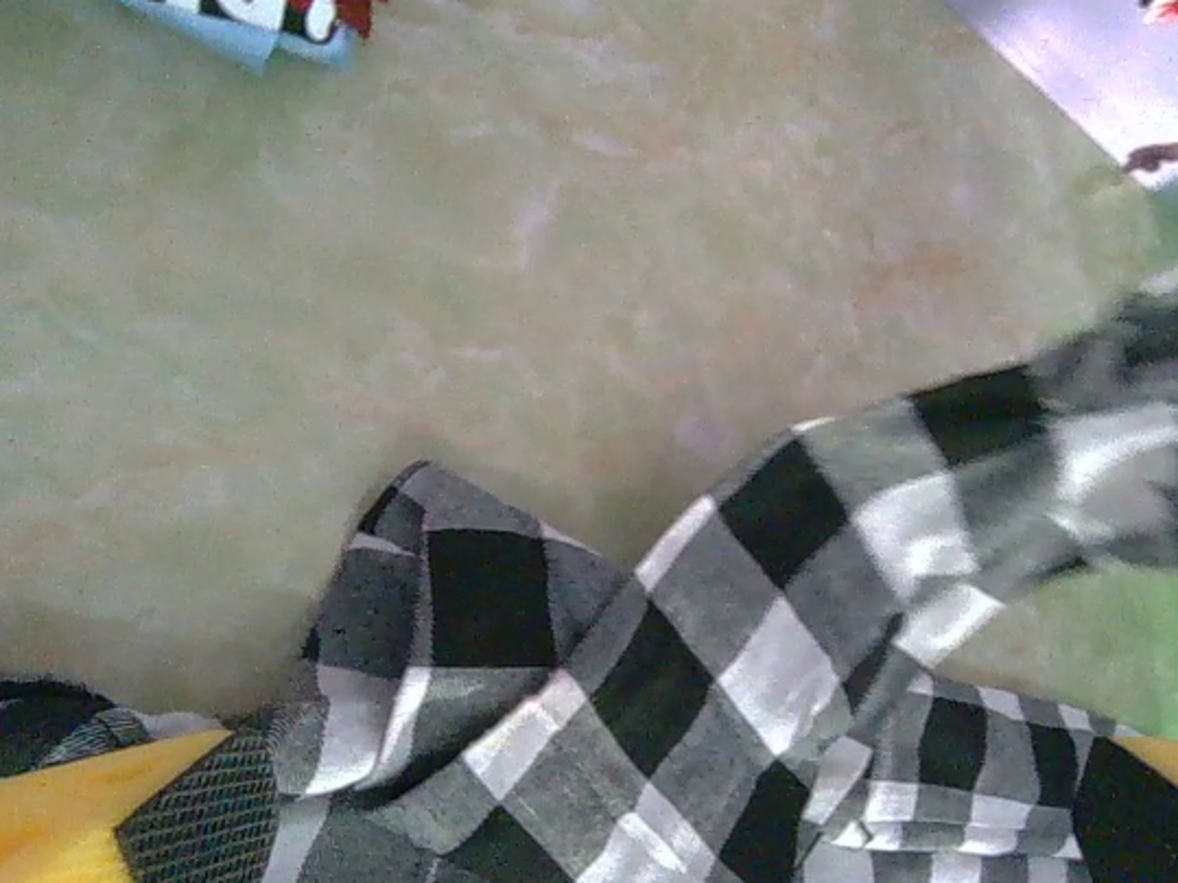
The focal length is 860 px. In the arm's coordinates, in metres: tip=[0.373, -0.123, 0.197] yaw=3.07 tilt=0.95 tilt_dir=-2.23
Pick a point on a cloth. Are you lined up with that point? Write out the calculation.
Cloth: at (700, 763)
Spot straight below the gripper: (301, 682)
Gap right in the image ≈ 0.126 m
Gap up in the image ≈ -0.026 m
Image right, in the arm's axes = (cos(yaw), sin(yaw)) = (cos(3.07), sin(3.07)) = (-0.997, 0.072)
Image up, in the arm's axes = (-sin(yaw), cos(yaw)) = (-0.072, -0.997)
Move = gap right × image right + gap up × image up = 0.126 × (-0.997, 0.072) + (-0.026) × (-0.072, -0.997) = (-0.124, 0.035) m
New position = tip + move = (0.373, -0.123) + (-0.124, 0.035) = (0.249, -0.088) m
Length of the move = √((-0.124)² + 0.035²) = 0.129 m
Lined up (within 0.02 m)? 0.129 ≥ 0.02, so no
